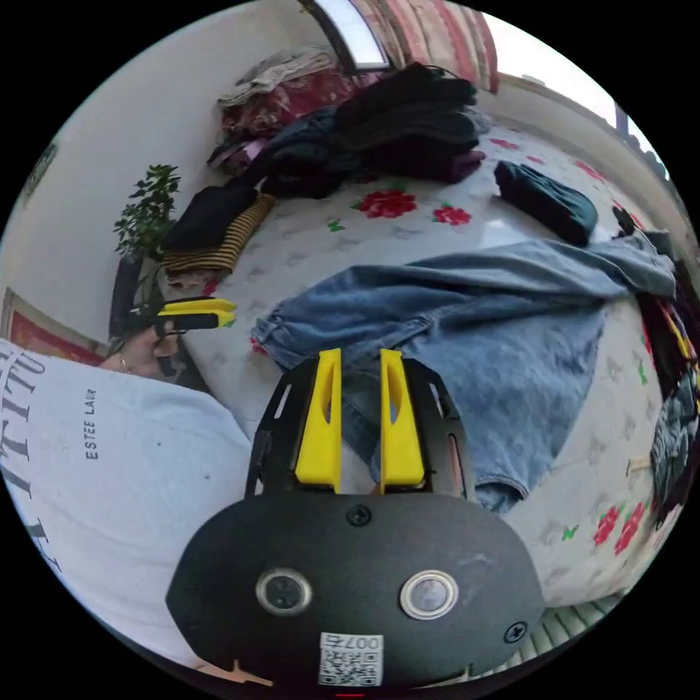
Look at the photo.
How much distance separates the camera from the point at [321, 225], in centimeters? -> roughly 47.4 cm
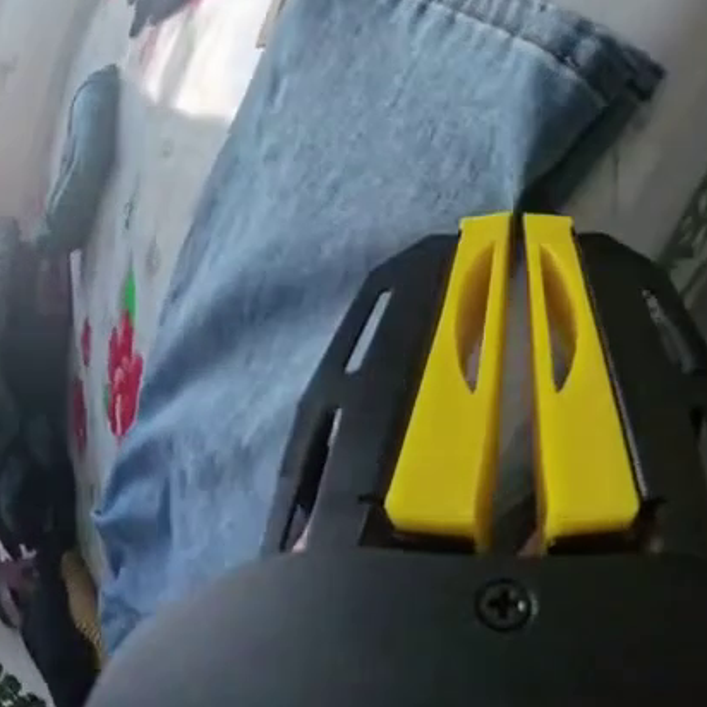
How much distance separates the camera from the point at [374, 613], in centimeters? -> roughly 5.4 cm
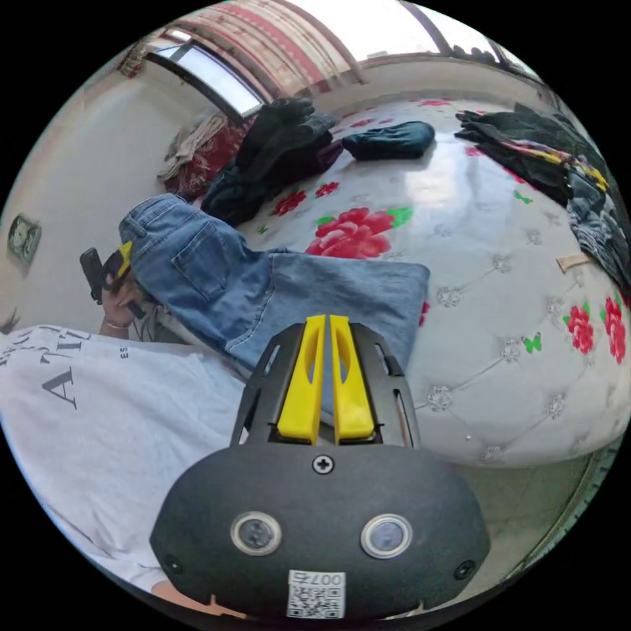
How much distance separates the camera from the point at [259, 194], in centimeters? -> roughly 73.9 cm
